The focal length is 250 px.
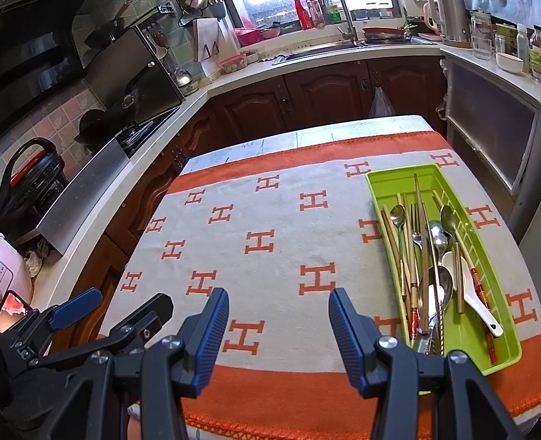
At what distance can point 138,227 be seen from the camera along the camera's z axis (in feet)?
2.00

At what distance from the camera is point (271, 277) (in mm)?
331

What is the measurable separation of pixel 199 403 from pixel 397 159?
49.7cm

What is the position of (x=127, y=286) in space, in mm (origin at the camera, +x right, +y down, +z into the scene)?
(-272, 124, 410)

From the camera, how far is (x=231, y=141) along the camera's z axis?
1.19 metres

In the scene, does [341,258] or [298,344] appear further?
[341,258]

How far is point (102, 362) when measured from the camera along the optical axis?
0.06 meters

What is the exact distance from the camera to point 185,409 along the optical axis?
0.734ft

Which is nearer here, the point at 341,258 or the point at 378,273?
the point at 378,273

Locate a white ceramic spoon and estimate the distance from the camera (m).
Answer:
(471, 295), 0.201 m

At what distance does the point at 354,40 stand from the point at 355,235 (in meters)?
1.31

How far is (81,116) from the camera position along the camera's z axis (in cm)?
87.4

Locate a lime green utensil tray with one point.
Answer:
[376,188]

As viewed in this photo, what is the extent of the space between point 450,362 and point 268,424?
0.716 feet

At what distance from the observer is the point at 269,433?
18.5 centimetres

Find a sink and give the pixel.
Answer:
(335, 44)

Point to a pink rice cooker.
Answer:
(3, 270)

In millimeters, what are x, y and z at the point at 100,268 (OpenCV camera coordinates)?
(-387, 105, 469)

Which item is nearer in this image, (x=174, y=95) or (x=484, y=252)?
(x=484, y=252)

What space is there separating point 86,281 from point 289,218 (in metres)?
0.45

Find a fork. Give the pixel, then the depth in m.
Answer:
(416,235), 0.286 m

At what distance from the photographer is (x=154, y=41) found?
3.127 ft
